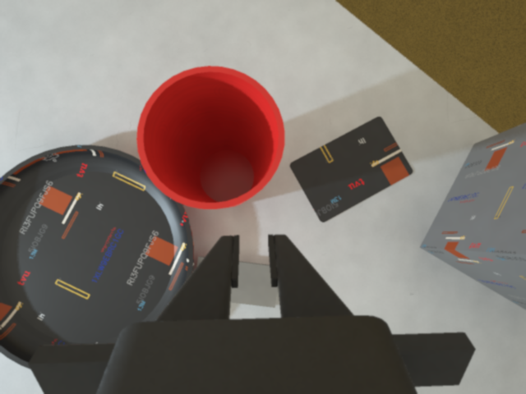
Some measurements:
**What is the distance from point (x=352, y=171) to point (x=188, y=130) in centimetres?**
13.5 centimeters

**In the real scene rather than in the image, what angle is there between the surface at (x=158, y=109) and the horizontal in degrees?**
85°

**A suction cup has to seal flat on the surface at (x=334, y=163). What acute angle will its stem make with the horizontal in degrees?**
90°

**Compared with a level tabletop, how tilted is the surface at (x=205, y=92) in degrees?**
85°

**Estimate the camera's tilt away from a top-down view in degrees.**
7°

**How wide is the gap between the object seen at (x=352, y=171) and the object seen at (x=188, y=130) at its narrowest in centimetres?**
2.6 centimeters

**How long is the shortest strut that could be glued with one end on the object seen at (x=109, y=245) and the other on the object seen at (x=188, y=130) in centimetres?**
1.3 centimeters

